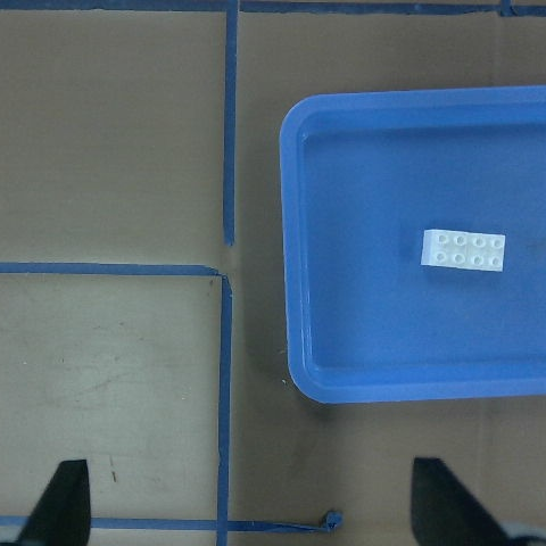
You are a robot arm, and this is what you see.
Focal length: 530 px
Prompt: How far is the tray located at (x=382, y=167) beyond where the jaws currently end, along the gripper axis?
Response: 13.2 in

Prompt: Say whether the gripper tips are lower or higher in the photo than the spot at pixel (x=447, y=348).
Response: lower

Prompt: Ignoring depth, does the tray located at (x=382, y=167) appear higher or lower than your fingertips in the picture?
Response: higher

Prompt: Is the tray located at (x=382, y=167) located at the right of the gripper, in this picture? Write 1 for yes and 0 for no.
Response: 1

